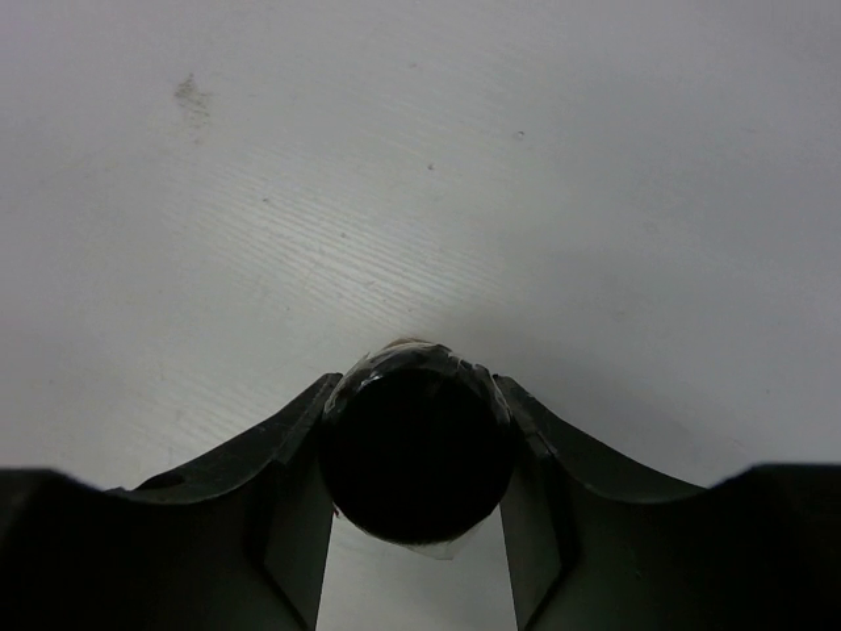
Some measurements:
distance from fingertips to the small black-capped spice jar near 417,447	4.8 centimeters
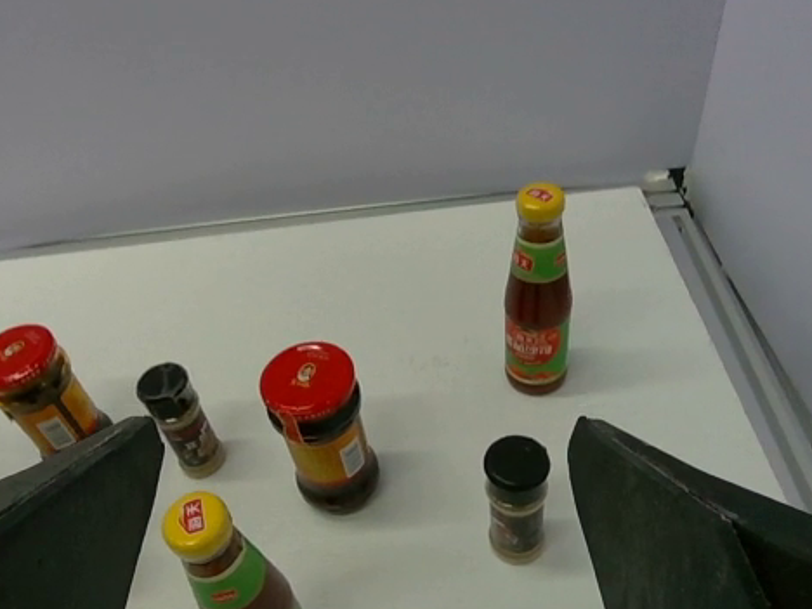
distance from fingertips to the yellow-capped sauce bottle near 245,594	24.9 centimeters
